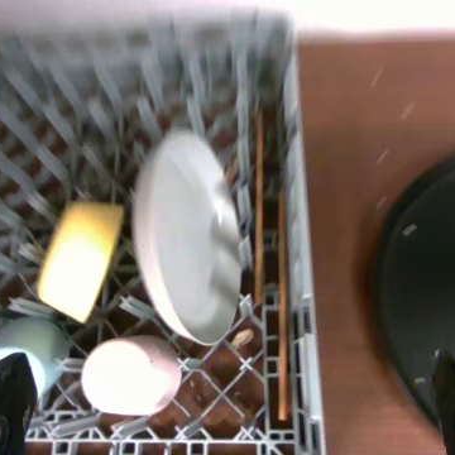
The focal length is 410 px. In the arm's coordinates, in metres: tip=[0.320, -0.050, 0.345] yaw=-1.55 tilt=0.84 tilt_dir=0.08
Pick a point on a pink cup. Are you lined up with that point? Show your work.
Pink cup: pixel (132, 377)
Going straight down, the gripper lands at: (257, 386)
Offset right in the picture ≈ -0.100 m
Offset up in the picture ≈ 0.006 m
Picture right, in the arm's axes = (cos(yaw), sin(yaw)) = (cos(-1.55), sin(-1.55)) = (0.021, -1.000)
Picture up, in the arm's axes = (-sin(yaw), cos(yaw)) = (1.000, 0.021)
Move = offset right × picture right + offset up × picture up = -0.100 × (0.021, -1.000) + 0.006 × (1.000, 0.021) = (0.004, 0.100) m
New position = tip + move = (0.320, -0.050) + (0.004, 0.100) = (0.324, 0.050) m
Distance to move = √(0.004² + 0.100²) = 0.100 m
Lined up (within 0.02 m)? 0.100 ≥ 0.02, so no
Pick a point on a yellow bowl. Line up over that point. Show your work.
Yellow bowl: pixel (80, 258)
Going straight down, the gripper lands at: (257, 386)
Offset right in the picture ≈ -0.157 m
Offset up in the picture ≈ 0.106 m
Picture right, in the arm's axes = (cos(yaw), sin(yaw)) = (cos(-1.55), sin(-1.55)) = (0.021, -1.000)
Picture up, in the arm's axes = (-sin(yaw), cos(yaw)) = (1.000, 0.021)
Move = offset right × picture right + offset up × picture up = -0.157 × (0.021, -1.000) + 0.106 × (1.000, 0.021) = (0.103, 0.159) m
New position = tip + move = (0.320, -0.050) + (0.103, 0.159) = (0.423, 0.109) m
Distance to move = √(0.103² + 0.159²) = 0.189 m
Lined up already (within 0.02 m)? 0.189 ≥ 0.02, so no
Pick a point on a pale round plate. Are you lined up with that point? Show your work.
Pale round plate: pixel (192, 240)
Going straight down, the gripper lands at: (257, 386)
Offset right in the picture ≈ -0.058 m
Offset up in the picture ≈ 0.127 m
Picture right, in the arm's axes = (cos(yaw), sin(yaw)) = (cos(-1.55), sin(-1.55)) = (0.021, -1.000)
Picture up, in the arm's axes = (-sin(yaw), cos(yaw)) = (1.000, 0.021)
Move = offset right × picture right + offset up × picture up = -0.058 × (0.021, -1.000) + 0.127 × (1.000, 0.021) = (0.126, 0.061) m
New position = tip + move = (0.320, -0.050) + (0.126, 0.061) = (0.446, 0.011) m
Distance to move = √(0.126² + 0.061²) = 0.140 m
Lined up (within 0.02 m)? 0.140 ≥ 0.02, so no
